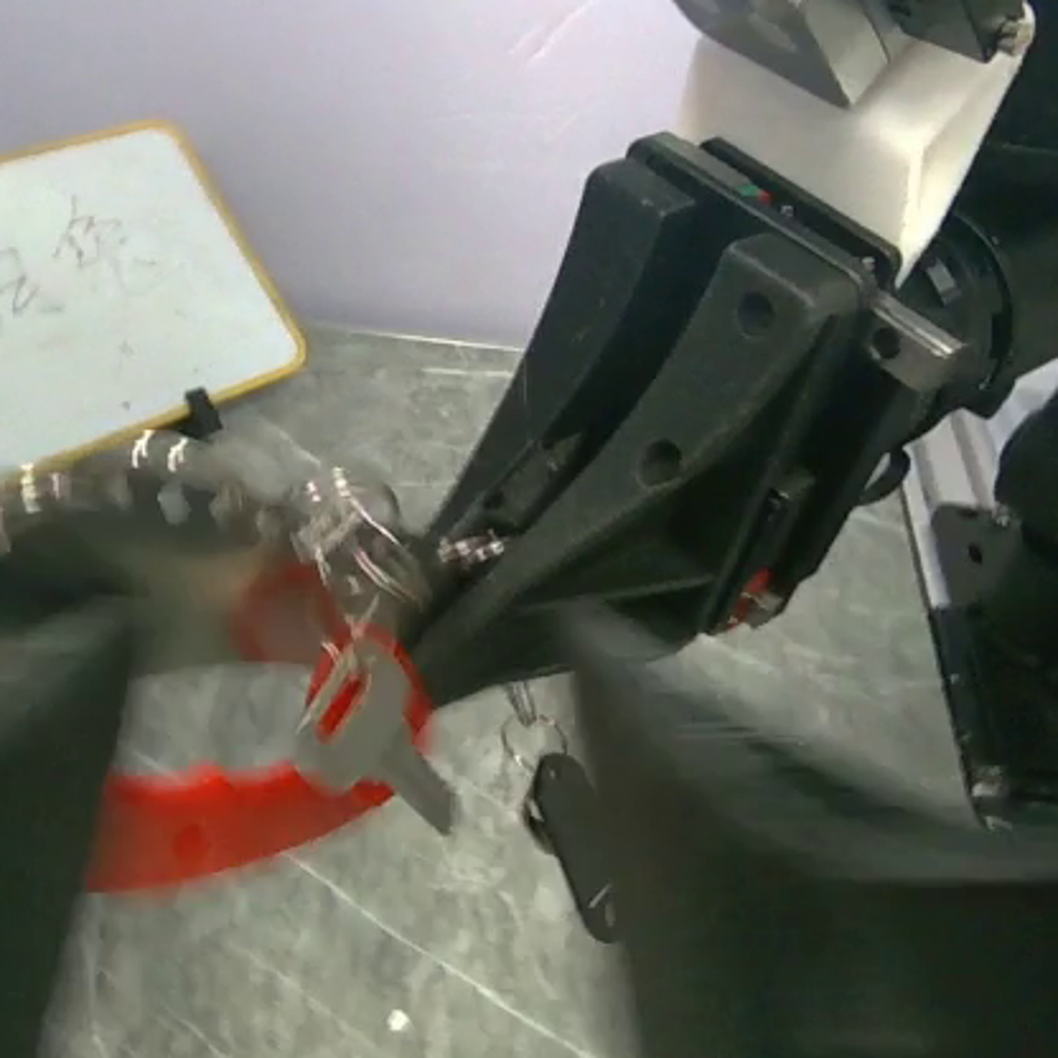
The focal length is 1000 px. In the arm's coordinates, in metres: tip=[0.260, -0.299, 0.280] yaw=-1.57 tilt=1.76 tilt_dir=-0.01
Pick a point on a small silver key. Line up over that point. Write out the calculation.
Small silver key: pixel (372, 743)
Where the gripper would land: below the image
Error right in the image ≈ -0.007 m
Error up in the image ≈ 0.013 m
Image right, in the arm's axes = (cos(yaw), sin(yaw)) = (cos(-1.57), sin(-1.57)) = (0.001, -1.000)
Image up, in the arm's axes = (-sin(yaw), cos(yaw)) = (1.000, 0.001)
Move = error right * image right + error up * image up = -0.007 * (0.001, -1.000) + 0.013 * (1.000, 0.001) = (0.013, 0.007) m
Goal = tip + move = (0.260, -0.299) + (0.013, 0.007) = (0.273, -0.292) m
Distance to move = sqrt(0.013^2 + 0.007^2) = 0.015 m
Lined up to begin with (within 0.02 m)? 0.015 < 0.02, so yes
